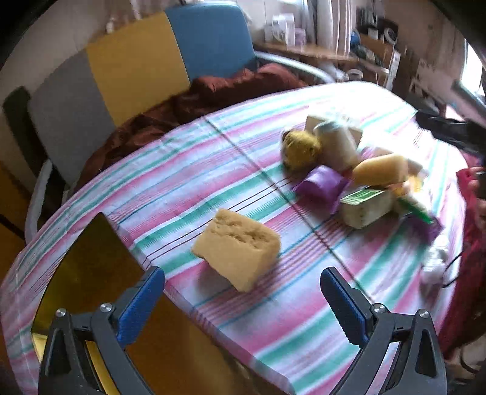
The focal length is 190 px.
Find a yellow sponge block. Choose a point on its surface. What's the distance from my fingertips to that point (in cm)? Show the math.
Where the fingertips would meet: at (241, 261), depth: about 13.1 cm
Yellow sponge block: at (238, 252), depth: about 15.7 cm
Forward = object depth - fingertip depth = 15.7 - 13.1 = 2.6 cm
Right of the fingertips: about -0.3 cm
Down from the fingertips: about -0.1 cm
Straight-line distance = sqrt(forward^2 + right^2 + down^2) = sqrt(2.6^2 + (-0.3)^2 + (-0.1)^2) = 2.6 cm
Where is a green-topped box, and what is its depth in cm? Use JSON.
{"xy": [366, 207], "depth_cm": 16.9}
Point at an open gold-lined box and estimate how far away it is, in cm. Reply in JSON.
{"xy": [90, 273], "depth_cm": 18.8}
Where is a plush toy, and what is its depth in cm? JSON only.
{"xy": [300, 149], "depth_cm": 22.2}
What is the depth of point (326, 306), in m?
0.152
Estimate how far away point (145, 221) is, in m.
0.222
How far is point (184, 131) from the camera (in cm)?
32.2
